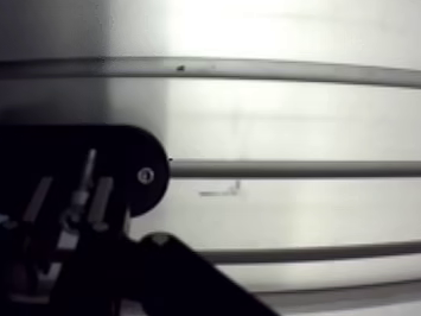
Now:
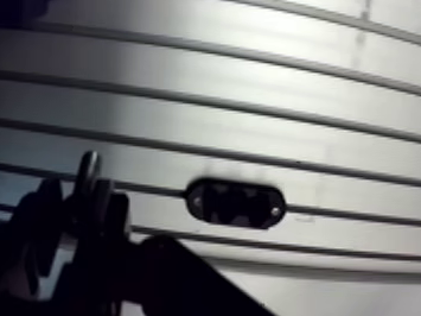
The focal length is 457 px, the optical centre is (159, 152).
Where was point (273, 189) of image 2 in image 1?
[137, 131]
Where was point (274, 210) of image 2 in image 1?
[145, 174]
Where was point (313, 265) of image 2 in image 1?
[267, 287]
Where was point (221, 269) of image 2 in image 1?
hidden
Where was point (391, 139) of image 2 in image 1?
out of view
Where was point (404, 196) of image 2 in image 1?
out of view
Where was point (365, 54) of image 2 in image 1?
out of view
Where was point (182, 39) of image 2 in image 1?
out of view
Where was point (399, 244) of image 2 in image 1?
out of view
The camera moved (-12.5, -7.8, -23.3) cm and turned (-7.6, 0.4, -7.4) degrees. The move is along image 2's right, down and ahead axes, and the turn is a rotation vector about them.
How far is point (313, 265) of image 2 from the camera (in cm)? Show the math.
Match in image 1: (267, 287)
Lens distortion: too large to triangulate
Estimated depth ≈ 49.2 cm
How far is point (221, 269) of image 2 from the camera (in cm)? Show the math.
Match in image 1: hidden, so can't triangulate
Estimated depth ≈ 48.6 cm
